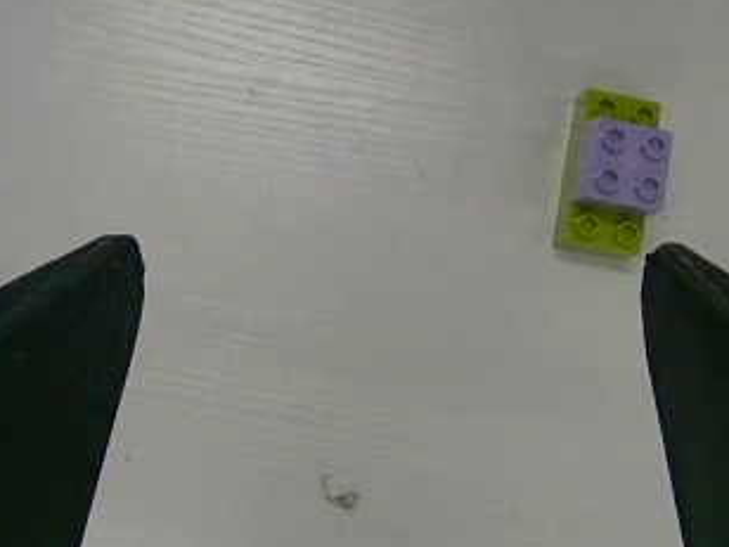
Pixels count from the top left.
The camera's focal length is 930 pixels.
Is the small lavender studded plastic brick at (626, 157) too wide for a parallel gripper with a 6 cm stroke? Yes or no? no
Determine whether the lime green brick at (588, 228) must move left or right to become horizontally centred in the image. left
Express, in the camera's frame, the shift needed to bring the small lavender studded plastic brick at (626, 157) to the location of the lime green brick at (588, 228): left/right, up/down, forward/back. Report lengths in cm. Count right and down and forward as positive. [-1.2, 2.8, 1.2]
